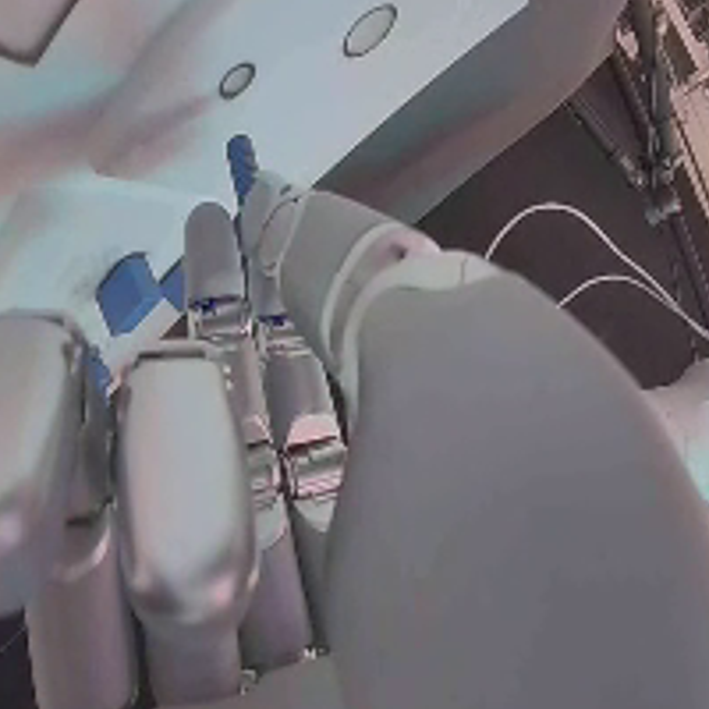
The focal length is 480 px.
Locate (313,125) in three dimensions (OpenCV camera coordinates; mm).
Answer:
(-18, -78, 196)

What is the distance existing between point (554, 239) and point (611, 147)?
0.15m

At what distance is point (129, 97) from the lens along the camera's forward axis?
0.357ft

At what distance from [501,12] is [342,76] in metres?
0.11

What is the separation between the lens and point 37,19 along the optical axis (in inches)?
2.31

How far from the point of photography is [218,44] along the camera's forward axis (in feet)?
0.37

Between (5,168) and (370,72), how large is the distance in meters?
0.14

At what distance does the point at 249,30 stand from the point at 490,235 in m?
0.56

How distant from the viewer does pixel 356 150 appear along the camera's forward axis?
268 mm

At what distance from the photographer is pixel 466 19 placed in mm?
201

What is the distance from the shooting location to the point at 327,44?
0.483ft

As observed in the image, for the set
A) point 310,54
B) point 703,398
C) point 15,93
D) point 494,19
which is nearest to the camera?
point 15,93

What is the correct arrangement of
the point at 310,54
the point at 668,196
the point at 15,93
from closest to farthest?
1. the point at 15,93
2. the point at 310,54
3. the point at 668,196

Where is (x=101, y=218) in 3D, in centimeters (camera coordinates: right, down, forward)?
(-8.4, -3.6, 14.3)

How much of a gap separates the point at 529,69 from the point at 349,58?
0.26 m

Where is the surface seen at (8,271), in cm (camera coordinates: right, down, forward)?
(-10.8, -2.1, 12.7)

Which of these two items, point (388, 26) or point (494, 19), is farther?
point (494, 19)

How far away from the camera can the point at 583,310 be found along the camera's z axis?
62.1 centimetres

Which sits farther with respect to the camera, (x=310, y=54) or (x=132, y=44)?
(x=310, y=54)

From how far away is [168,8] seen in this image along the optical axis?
93 mm

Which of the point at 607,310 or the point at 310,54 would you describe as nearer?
the point at 310,54

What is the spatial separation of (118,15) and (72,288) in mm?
104

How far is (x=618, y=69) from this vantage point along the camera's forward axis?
629mm
